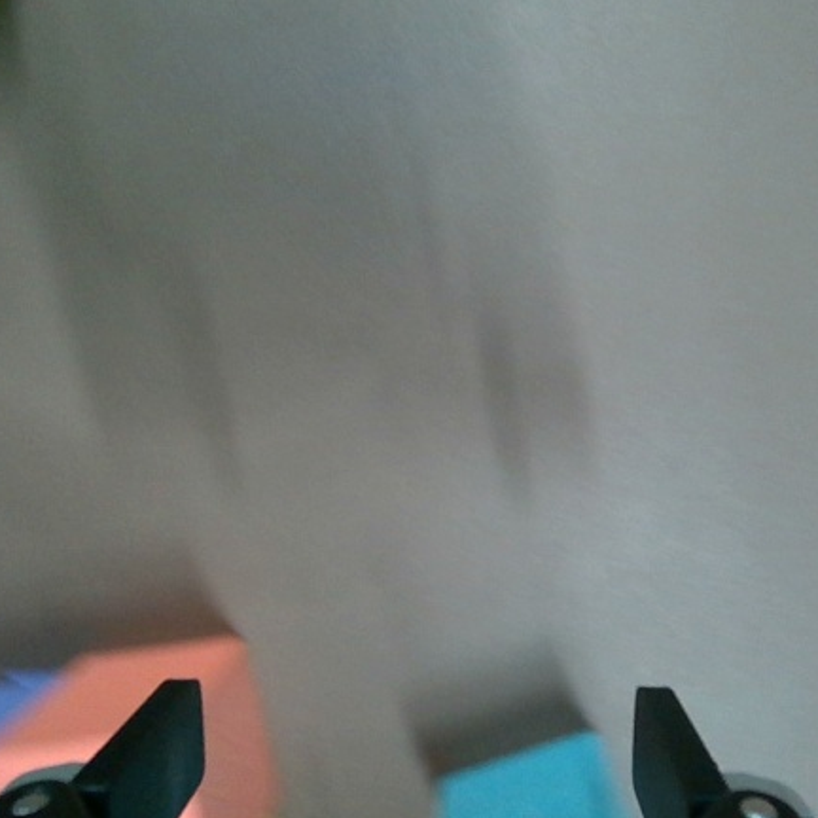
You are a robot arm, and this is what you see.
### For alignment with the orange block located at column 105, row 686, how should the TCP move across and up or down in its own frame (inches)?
You'd move 4.3 in to the left and 0.9 in down.

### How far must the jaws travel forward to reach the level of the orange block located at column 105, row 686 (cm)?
7.5 cm forward.

